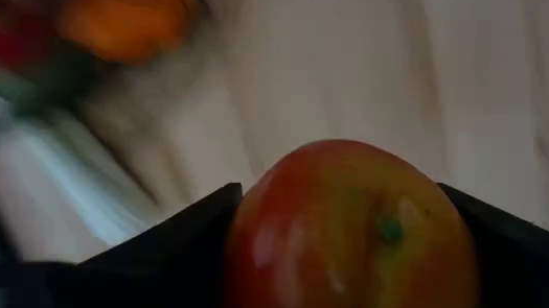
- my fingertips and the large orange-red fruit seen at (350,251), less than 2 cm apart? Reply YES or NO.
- NO
